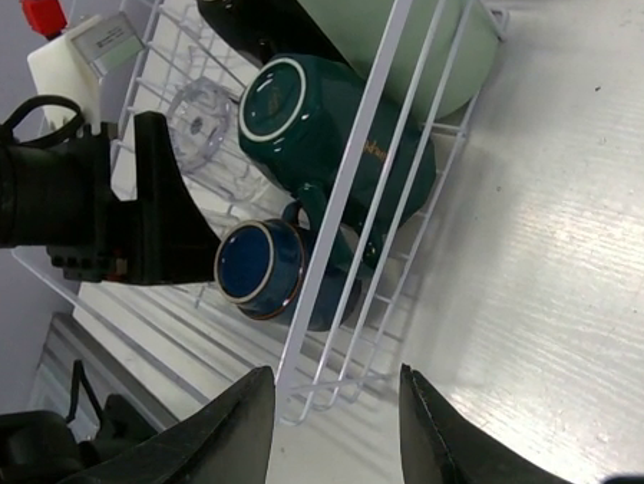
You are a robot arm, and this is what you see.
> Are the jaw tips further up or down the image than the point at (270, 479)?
The jaw tips are further up in the image.
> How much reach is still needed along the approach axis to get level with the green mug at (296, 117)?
Estimated 0.180m.
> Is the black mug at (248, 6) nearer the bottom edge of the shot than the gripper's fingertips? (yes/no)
No.
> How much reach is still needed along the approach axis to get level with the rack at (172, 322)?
Estimated 0.269m.
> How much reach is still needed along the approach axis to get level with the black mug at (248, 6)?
Estimated 0.282m.
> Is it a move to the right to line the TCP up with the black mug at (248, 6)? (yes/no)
no
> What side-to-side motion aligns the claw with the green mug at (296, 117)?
Something like 0.026m left.
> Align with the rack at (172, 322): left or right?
Hmm, left.
